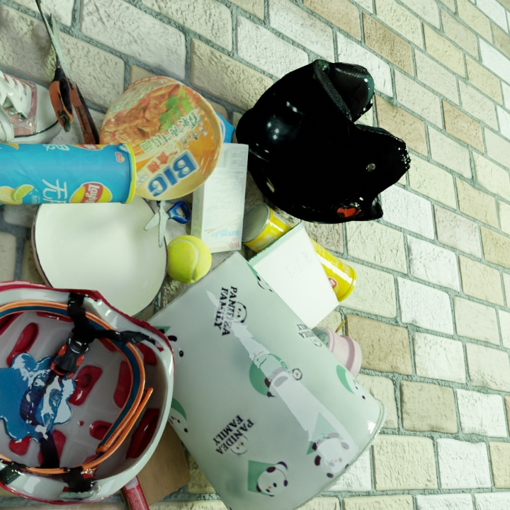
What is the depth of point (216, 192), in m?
0.922
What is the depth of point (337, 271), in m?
0.991
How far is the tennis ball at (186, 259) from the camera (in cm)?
88.0
